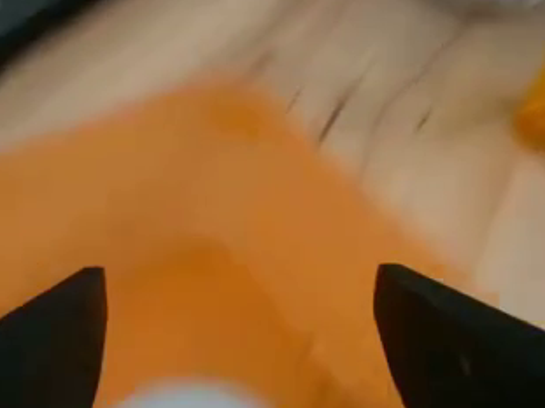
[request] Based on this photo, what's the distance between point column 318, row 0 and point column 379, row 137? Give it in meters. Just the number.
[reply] 0.114
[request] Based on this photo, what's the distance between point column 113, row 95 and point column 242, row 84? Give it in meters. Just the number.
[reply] 0.064
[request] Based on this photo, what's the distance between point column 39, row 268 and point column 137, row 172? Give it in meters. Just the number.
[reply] 0.058
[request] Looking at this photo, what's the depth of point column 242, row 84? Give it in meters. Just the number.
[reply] 0.279
